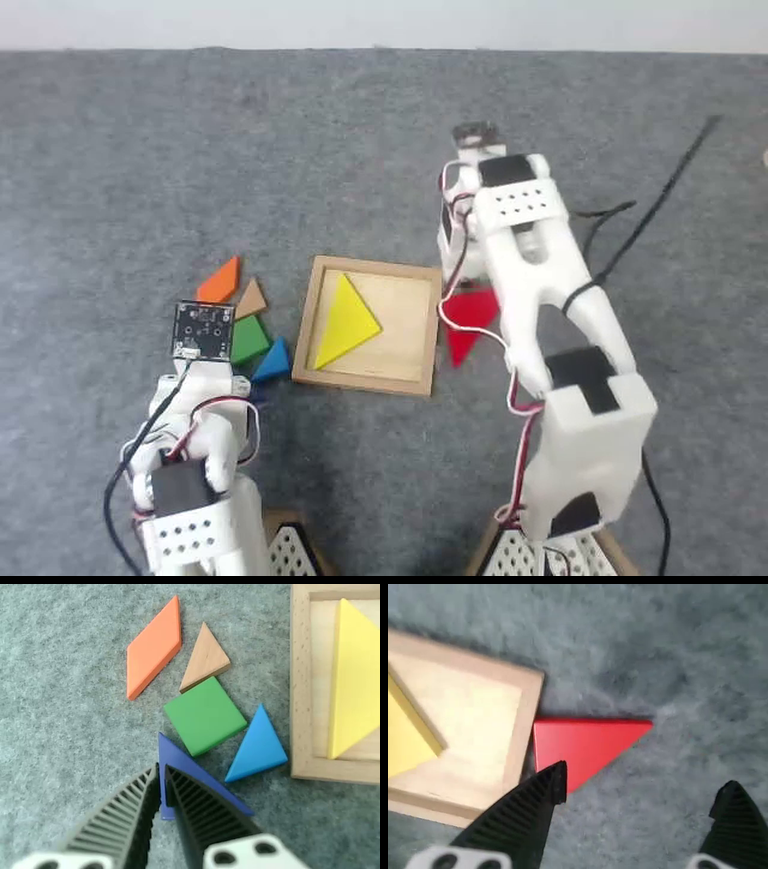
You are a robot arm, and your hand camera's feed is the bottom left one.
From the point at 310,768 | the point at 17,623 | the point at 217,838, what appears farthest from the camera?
the point at 17,623

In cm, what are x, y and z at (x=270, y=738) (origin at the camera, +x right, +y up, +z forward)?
(4.4, -0.7, 13.7)

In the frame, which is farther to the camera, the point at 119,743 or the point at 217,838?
the point at 119,743

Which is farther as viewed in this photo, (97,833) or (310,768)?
(310,768)

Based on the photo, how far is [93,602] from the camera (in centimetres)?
19.4

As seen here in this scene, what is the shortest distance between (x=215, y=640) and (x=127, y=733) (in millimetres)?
78

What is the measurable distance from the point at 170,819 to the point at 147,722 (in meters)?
0.06

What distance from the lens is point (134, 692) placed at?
6.47 inches

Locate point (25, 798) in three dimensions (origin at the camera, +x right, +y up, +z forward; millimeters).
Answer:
(-94, -45, 161)

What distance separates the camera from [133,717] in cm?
16.7

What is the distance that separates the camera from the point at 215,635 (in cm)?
17.2

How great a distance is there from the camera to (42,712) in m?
0.17

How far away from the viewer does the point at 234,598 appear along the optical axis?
0.572 feet

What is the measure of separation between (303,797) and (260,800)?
0.072 ft

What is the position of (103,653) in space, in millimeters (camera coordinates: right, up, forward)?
(-53, 47, 182)

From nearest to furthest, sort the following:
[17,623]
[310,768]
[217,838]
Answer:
[217,838] < [310,768] < [17,623]

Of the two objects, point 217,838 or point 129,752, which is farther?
point 129,752

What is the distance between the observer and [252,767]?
5.34 inches

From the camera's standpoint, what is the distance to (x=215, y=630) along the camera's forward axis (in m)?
0.17

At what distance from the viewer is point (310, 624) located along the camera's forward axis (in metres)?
0.15

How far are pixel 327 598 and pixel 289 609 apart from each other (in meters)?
0.02

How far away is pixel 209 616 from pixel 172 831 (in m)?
0.13

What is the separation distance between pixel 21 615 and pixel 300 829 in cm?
23.2
